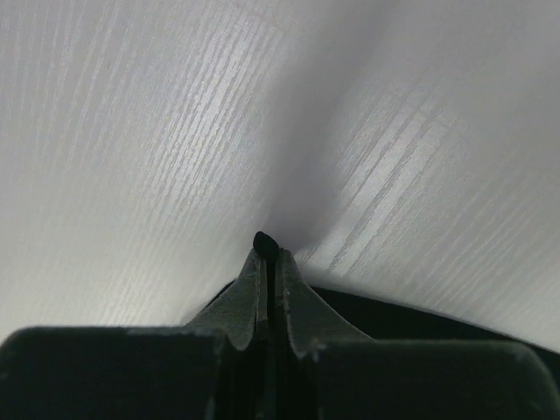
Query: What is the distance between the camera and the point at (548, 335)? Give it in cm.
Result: 16.0 cm.
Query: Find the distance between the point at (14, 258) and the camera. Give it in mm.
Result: 160 mm.
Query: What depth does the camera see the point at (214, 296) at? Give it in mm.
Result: 162 mm.
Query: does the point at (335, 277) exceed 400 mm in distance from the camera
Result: No.
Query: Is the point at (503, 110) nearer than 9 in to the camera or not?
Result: Yes.
